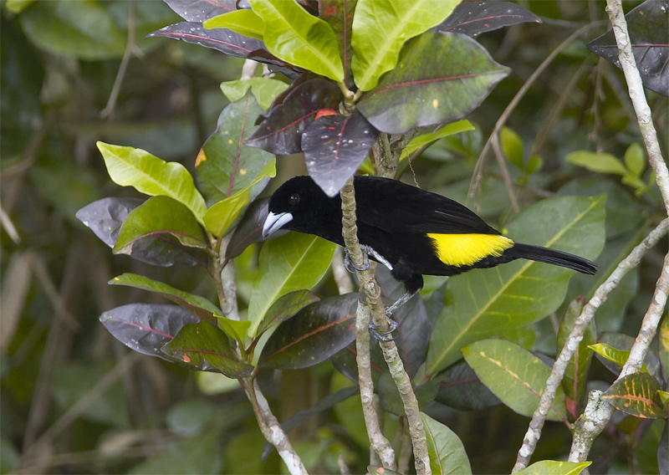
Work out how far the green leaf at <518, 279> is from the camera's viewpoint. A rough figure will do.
544 mm.
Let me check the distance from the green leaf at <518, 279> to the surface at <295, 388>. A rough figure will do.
Approximately 228 mm.
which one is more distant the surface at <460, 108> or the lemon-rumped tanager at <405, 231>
Farther: the lemon-rumped tanager at <405, 231>
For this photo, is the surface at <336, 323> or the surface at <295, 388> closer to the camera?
The nearer one is the surface at <336, 323>.
